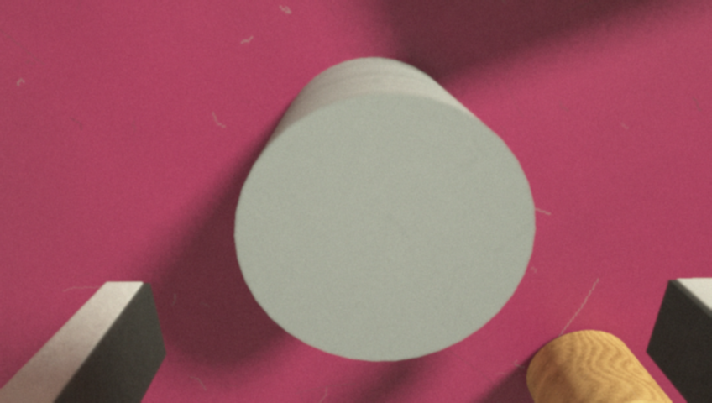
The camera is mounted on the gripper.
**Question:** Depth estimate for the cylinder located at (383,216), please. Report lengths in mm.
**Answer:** 77 millimeters

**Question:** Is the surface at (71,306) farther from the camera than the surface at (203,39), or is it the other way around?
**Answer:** the surface at (71,306)

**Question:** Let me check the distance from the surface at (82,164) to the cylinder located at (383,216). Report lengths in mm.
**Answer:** 100 millimeters

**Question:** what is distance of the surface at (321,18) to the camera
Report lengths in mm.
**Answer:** 116 millimeters

